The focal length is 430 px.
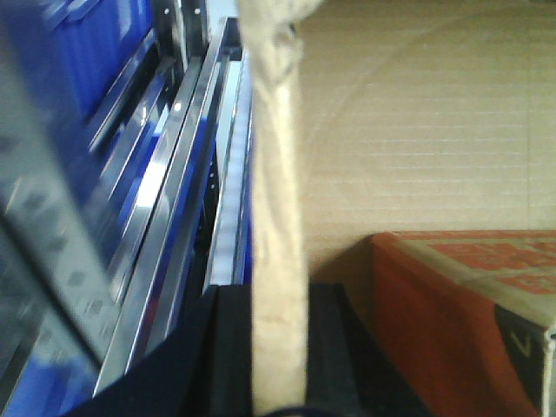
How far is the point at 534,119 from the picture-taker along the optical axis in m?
0.25

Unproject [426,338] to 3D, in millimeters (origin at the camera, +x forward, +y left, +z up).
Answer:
(186, -68, -64)

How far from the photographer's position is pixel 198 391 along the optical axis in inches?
2.88

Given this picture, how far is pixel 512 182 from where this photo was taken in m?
0.26

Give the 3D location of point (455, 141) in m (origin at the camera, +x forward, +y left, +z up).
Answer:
(0.250, -0.109, 0.028)

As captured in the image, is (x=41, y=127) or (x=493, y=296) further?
(x=41, y=127)

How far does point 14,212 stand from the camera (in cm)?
30.3

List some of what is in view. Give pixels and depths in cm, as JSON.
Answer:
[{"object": "orange carton", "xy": [460, 304], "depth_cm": 15.1}]

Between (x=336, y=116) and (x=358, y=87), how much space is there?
0.02m

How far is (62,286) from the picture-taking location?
1.224 feet

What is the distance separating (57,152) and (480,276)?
10.19 inches

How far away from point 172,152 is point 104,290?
260 millimetres

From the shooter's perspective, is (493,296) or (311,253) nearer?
(493,296)

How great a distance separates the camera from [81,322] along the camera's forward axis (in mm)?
398

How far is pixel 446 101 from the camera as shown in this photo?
0.25m

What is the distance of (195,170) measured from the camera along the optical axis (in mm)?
613

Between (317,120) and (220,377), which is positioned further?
(317,120)
